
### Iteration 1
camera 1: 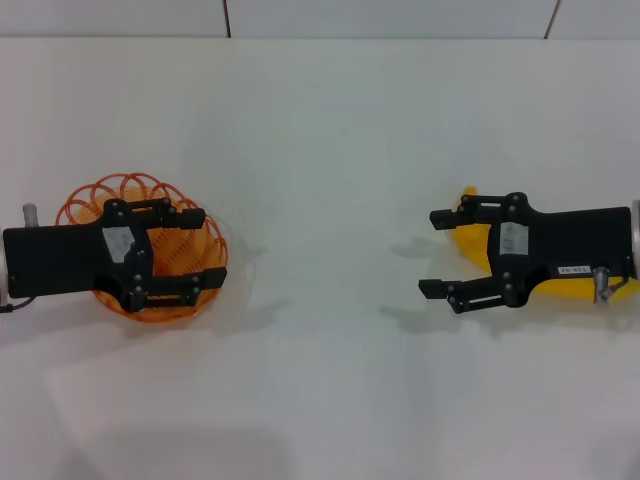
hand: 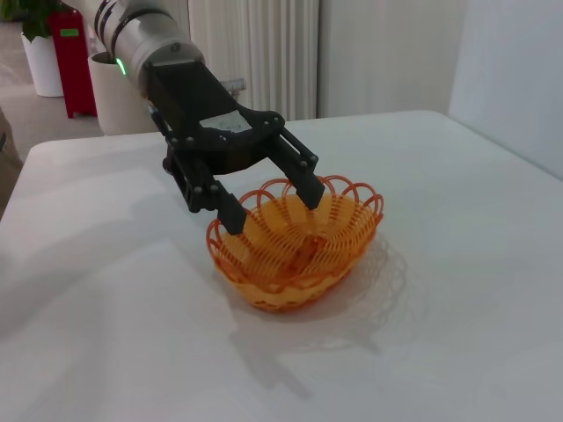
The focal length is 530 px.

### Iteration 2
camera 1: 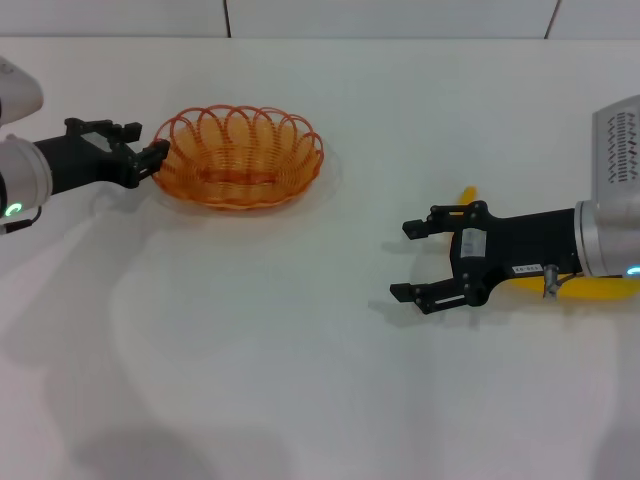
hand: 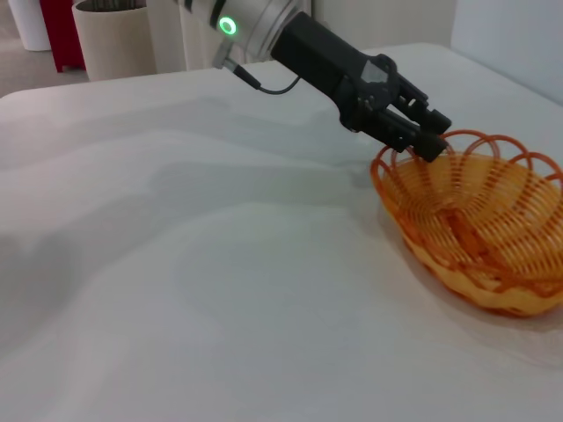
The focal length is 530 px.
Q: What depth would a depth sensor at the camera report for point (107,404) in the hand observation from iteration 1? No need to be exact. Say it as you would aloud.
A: thirty-one centimetres
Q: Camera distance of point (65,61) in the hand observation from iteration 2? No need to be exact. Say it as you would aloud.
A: two hundred fifty-three centimetres
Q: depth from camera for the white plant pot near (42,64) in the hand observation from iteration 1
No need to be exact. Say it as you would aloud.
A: two hundred eighty-six centimetres
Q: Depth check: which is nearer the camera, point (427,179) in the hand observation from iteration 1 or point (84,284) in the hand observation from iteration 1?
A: point (84,284) in the hand observation from iteration 1
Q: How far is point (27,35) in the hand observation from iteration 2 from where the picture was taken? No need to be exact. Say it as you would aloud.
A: two hundred sixty-nine centimetres
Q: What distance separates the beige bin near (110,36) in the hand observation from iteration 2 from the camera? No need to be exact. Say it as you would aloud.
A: one hundred ninety-one centimetres
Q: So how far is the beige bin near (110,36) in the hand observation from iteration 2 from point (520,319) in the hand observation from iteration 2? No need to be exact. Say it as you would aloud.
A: one hundred ninety-one centimetres
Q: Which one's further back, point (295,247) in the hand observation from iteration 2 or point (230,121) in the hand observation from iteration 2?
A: point (230,121) in the hand observation from iteration 2
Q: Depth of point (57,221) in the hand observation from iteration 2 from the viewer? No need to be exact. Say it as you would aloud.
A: forty centimetres
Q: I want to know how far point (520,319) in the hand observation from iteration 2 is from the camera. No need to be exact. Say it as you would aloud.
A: thirty centimetres
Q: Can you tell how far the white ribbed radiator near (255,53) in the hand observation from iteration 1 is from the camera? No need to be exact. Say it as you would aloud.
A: one hundred sixty-nine centimetres
